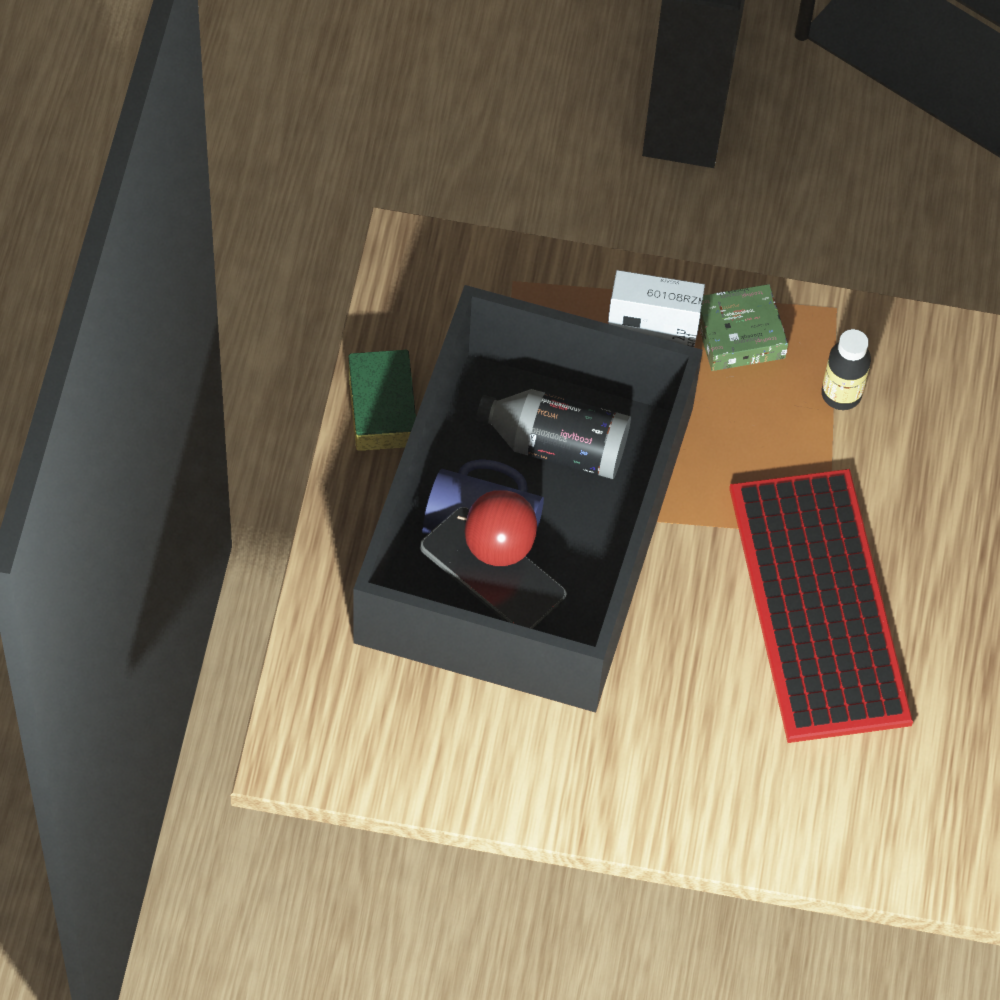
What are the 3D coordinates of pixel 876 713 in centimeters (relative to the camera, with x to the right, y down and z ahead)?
(38.4, 21.8, 351.3)

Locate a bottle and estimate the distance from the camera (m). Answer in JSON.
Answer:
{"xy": [559, 430], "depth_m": 3.605}

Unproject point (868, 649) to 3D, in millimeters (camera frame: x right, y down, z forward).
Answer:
(380, 154, 3552)

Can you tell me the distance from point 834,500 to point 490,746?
461 mm

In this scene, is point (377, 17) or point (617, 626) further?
point (377, 17)

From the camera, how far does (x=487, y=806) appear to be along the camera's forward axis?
346.5 cm

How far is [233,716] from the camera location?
175.98 inches

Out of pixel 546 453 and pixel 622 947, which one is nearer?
pixel 546 453

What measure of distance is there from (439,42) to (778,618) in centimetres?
169.2

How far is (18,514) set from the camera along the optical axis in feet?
10.28

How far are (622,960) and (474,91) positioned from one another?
1.35m

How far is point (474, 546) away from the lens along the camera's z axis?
11.389ft

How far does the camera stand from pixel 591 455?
3.60 meters

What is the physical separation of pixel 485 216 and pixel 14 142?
0.68 m

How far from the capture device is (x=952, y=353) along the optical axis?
147.64 inches

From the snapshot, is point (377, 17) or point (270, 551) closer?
point (270, 551)

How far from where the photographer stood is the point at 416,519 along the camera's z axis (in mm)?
3620

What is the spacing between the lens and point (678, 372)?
3628 mm

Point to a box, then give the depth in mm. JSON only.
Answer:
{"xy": [741, 328], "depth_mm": 3718}
